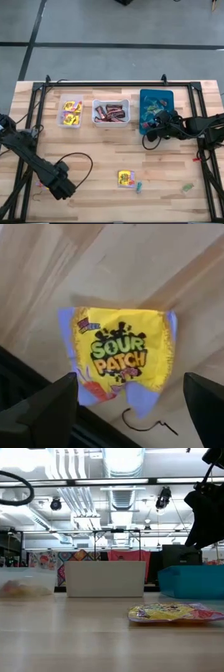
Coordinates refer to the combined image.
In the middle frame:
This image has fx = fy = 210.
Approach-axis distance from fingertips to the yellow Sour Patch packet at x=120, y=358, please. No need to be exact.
About 3 centimetres.
